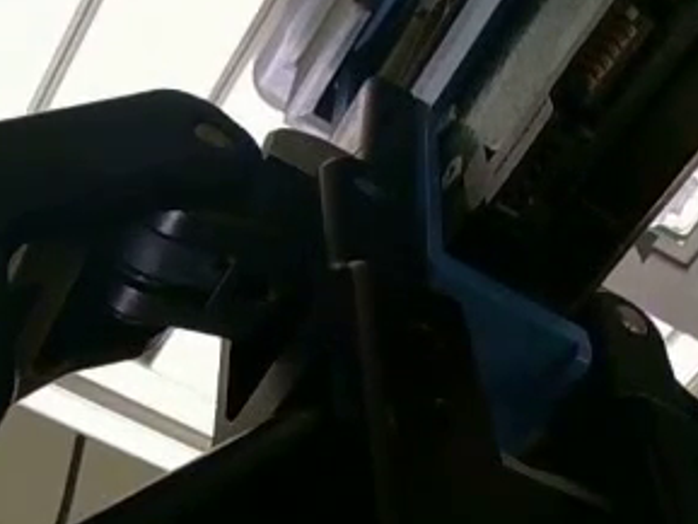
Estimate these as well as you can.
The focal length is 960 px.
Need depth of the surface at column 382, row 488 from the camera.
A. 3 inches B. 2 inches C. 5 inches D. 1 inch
A
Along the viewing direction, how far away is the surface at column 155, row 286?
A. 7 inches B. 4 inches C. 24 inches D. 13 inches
B
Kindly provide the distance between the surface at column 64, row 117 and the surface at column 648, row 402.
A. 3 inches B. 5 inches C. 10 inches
A
